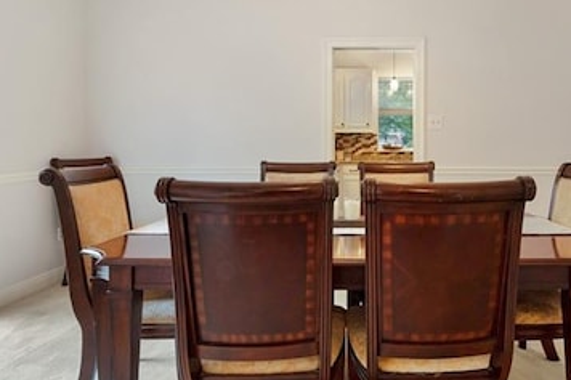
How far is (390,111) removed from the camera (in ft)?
18.7

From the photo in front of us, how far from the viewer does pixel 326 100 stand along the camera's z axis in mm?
3592

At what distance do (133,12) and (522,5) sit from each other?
3331 mm

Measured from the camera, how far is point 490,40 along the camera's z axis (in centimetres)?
329

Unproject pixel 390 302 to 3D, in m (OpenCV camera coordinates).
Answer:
(0.30, 0.31, 1.16)

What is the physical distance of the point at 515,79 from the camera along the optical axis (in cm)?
328

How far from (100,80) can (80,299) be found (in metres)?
2.68

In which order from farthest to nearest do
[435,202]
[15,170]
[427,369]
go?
[15,170] → [427,369] → [435,202]

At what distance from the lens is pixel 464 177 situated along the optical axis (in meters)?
3.43

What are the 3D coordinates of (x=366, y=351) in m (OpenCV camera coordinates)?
(0.25, 0.48, 1.28)

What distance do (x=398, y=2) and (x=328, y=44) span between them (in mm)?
697

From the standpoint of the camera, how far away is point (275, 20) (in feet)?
11.9

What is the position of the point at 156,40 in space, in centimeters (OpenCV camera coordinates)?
(-108, -131, 383)

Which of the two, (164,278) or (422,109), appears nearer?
(164,278)

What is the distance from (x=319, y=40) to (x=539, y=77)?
1908 mm

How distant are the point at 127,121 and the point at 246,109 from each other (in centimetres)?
104

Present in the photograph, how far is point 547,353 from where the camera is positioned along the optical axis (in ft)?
6.56

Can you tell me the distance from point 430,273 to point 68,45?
368 cm

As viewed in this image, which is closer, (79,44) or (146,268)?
(146,268)

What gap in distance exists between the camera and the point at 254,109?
3.75m

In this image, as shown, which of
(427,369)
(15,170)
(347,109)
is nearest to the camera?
(427,369)

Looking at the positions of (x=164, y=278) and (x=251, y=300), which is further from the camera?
(x=164, y=278)

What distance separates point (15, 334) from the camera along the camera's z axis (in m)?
2.78
